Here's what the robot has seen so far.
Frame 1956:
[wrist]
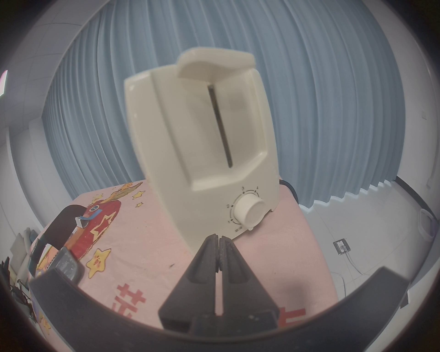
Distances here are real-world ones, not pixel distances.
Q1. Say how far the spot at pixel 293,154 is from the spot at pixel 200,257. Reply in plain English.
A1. Estimated: 0.933 meters.

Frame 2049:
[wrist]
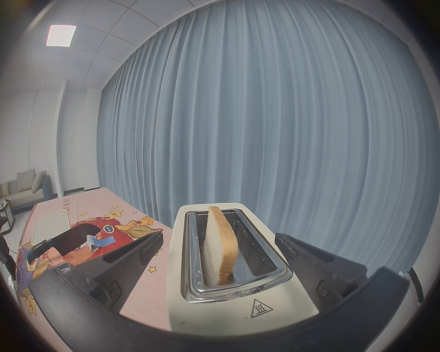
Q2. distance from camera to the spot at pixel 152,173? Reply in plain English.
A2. 1.080 meters from the camera.

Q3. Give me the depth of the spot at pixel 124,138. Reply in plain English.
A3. Roughly 1.321 meters.

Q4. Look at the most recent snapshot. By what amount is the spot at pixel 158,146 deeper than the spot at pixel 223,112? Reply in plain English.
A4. My estimate is 0.245 meters.

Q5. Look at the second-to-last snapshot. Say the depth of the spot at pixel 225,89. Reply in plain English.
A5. It's about 0.080 meters away.

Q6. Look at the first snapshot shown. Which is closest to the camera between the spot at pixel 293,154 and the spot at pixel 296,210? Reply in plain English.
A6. The spot at pixel 296,210, I think.

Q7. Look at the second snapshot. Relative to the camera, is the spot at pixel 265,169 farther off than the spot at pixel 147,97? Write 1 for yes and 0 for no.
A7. 0

